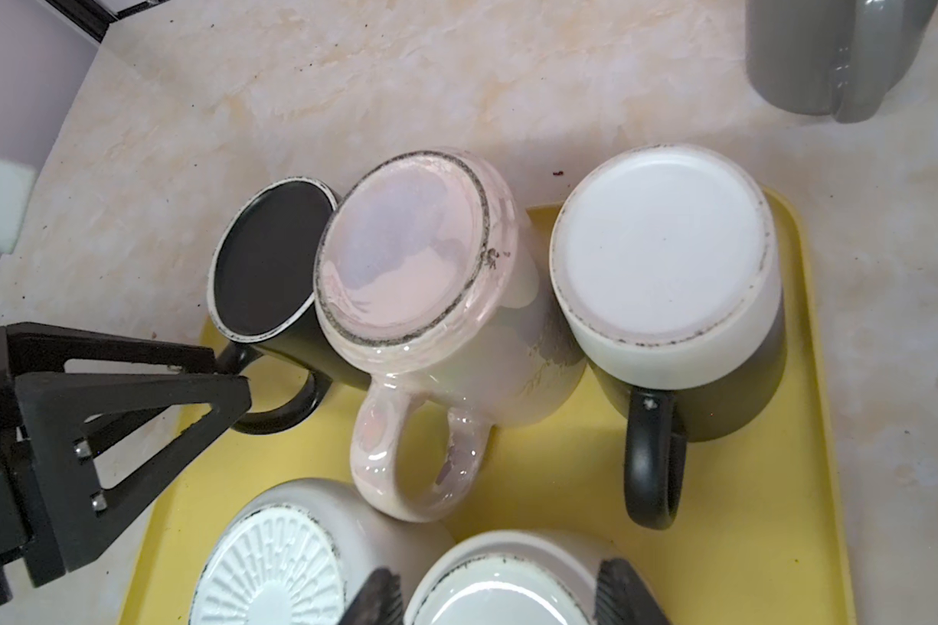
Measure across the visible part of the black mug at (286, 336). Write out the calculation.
Actual size ≈ 12.2 cm
Endpoints: (261, 191), (301, 421)
Size in pixels = √((301 − 261)² + (421 − 191)²) = 233 px
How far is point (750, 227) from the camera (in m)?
0.15
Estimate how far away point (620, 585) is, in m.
0.08
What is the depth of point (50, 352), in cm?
22.9
